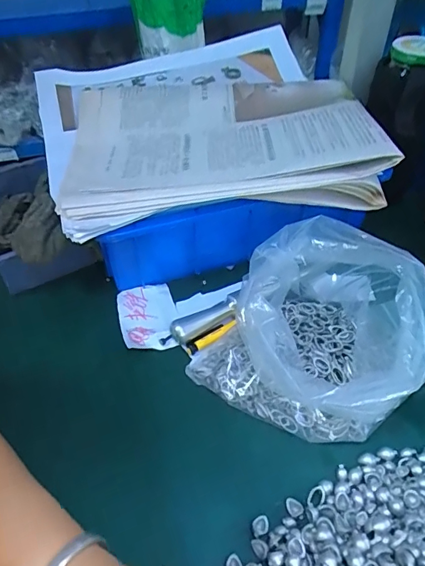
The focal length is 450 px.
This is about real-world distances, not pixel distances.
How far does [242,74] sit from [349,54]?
114mm

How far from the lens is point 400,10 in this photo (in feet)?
1.388

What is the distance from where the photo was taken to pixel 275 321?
1.162 ft

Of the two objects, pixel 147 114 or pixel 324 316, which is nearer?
pixel 324 316

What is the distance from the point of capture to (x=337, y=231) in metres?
0.352

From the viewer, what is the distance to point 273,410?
1.118ft

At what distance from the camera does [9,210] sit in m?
0.427

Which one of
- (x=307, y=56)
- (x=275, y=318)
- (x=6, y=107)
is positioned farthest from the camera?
(x=6, y=107)

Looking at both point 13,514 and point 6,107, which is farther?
point 6,107

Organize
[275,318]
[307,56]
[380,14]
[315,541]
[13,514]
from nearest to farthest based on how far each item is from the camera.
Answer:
[13,514] → [315,541] → [275,318] → [380,14] → [307,56]

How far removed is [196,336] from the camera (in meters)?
0.386

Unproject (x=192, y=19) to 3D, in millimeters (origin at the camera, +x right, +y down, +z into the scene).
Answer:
(-56, -749, 1265)

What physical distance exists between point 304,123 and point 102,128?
0.196m

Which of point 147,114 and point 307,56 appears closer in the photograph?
point 147,114

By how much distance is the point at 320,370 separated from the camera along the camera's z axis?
344mm

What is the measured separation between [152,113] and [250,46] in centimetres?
15.6

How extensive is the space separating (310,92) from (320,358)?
28.3 cm

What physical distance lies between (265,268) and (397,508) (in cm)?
18.8

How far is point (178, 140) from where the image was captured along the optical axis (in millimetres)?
421

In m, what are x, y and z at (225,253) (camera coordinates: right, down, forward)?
(0.012, -0.029, 0.440)

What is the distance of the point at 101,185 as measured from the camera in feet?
1.243

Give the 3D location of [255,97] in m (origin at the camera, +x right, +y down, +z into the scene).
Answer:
(0.045, -0.194, 0.464)

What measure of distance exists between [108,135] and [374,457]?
14.33 inches
